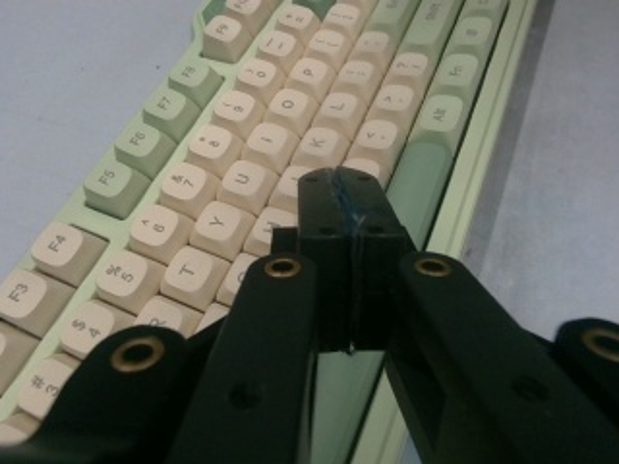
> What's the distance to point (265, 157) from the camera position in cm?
15.4 centimeters
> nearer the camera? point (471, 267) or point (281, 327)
Point (281, 327)
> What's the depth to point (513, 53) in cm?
17.4 centimeters
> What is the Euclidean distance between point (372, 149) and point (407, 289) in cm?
8.6 centimeters
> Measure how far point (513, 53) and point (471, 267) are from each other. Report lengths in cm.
9.4 centimeters
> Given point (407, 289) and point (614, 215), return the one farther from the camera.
Point (614, 215)
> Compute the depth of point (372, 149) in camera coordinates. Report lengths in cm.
14.9 centimeters
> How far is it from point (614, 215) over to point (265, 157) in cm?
13.0 centimeters
